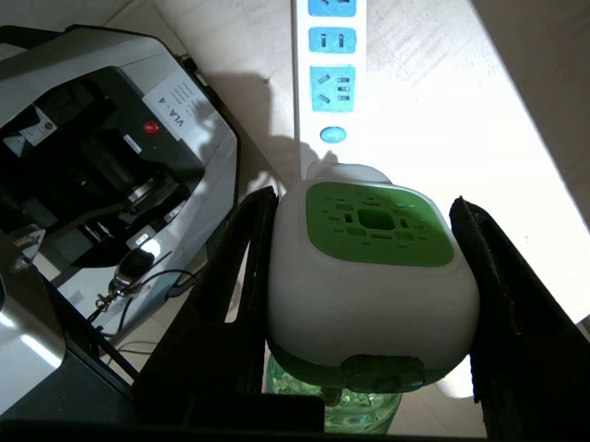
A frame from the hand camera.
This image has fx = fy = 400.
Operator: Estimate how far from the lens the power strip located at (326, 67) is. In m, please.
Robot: ~0.293 m
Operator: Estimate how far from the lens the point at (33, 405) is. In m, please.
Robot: ~0.300 m
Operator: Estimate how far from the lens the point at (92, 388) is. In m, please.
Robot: ~0.309 m
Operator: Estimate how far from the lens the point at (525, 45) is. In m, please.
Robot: ~0.324 m
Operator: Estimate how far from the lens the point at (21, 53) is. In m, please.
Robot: ~0.848 m
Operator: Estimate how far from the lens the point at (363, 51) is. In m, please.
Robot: ~0.294 m
